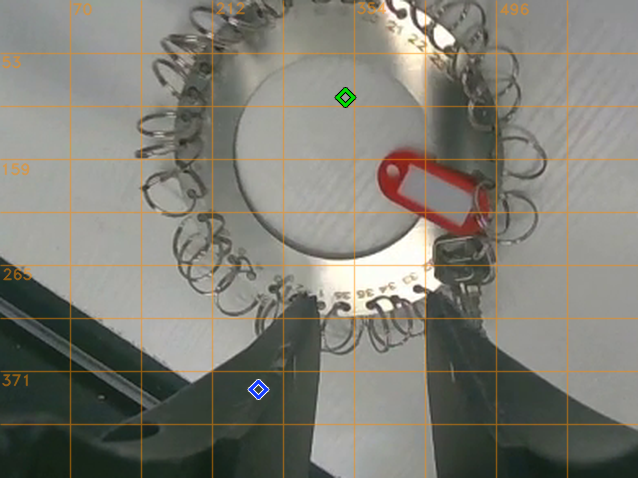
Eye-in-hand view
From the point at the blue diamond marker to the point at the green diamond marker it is 7 inches.
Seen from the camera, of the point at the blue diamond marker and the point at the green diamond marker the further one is the point at the green diamond marker.
